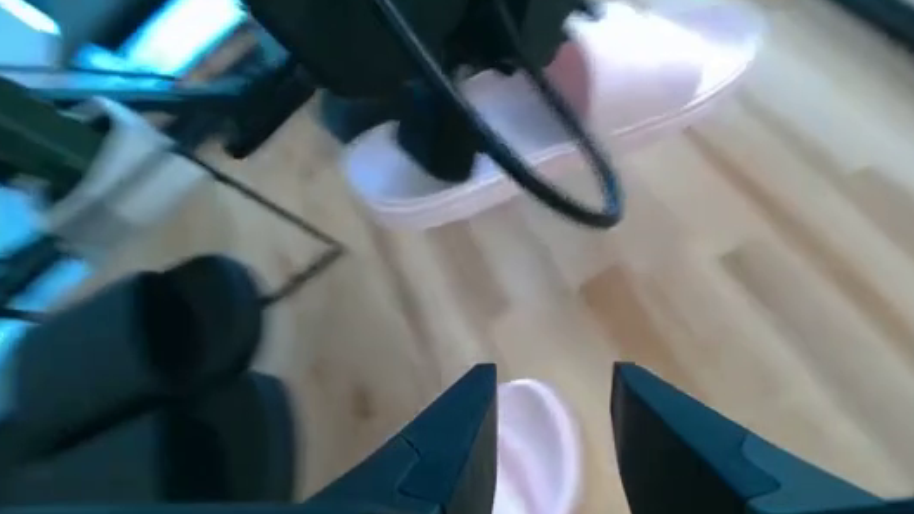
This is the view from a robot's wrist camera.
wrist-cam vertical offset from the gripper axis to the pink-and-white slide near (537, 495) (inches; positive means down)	8.1
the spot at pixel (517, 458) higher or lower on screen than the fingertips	lower
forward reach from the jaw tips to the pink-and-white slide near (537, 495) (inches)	8.2
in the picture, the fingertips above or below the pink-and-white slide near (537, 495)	above
